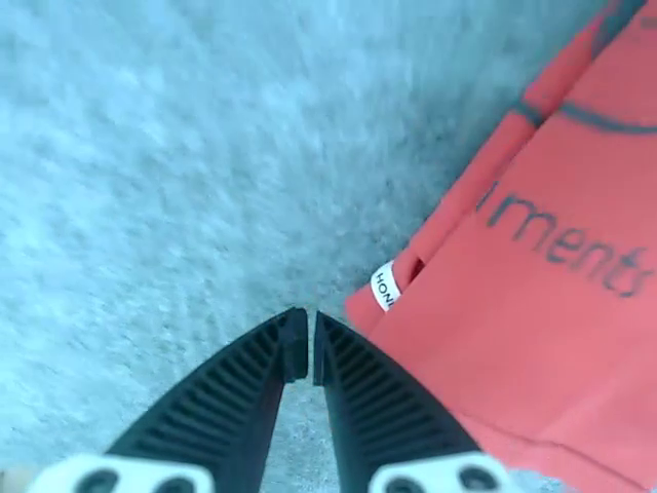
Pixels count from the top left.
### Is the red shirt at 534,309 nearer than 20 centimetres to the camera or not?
Yes

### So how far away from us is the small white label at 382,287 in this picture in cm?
16.5

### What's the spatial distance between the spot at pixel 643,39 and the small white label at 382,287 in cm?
10.3

